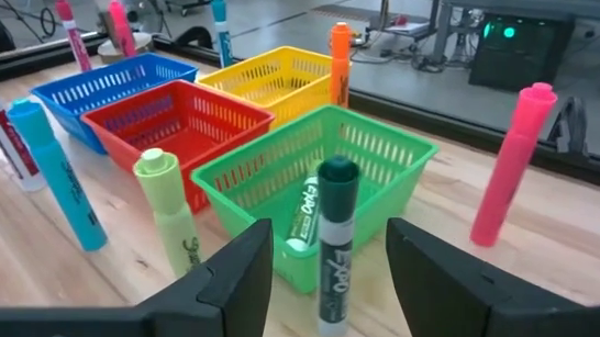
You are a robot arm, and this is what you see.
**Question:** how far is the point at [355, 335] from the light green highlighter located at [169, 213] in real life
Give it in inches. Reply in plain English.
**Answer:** The segment joining the light green highlighter located at [169, 213] and the point at [355, 335] has a length of 5.1 in.

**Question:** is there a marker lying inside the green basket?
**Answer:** yes, there's an expo marker in it.

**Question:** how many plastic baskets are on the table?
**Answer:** there are four baskets.

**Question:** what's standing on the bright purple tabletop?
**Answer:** the tabletop is light wood-coloured, not purple

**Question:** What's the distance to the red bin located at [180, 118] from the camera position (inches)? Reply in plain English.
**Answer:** From the viewpoint of this photo, the red bin located at [180, 118] is 15.9 in away.

